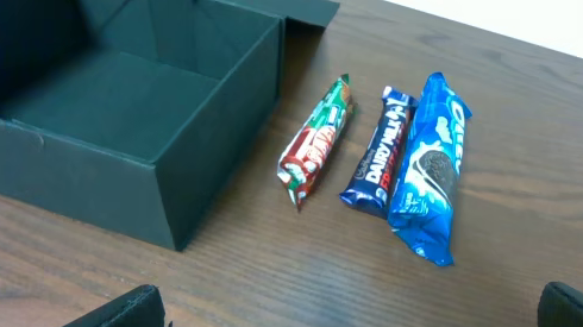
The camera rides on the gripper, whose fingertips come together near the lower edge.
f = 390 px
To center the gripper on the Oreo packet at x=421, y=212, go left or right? Right.
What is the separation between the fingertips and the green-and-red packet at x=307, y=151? 7.9 inches.
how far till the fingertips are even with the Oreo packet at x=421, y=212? 5.6 inches in the pointing direction.
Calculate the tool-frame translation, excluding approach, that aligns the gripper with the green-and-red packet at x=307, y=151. Go 1.1 inches left and 1.3 inches down.
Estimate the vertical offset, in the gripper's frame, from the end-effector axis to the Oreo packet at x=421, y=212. Move 2.1 inches down.
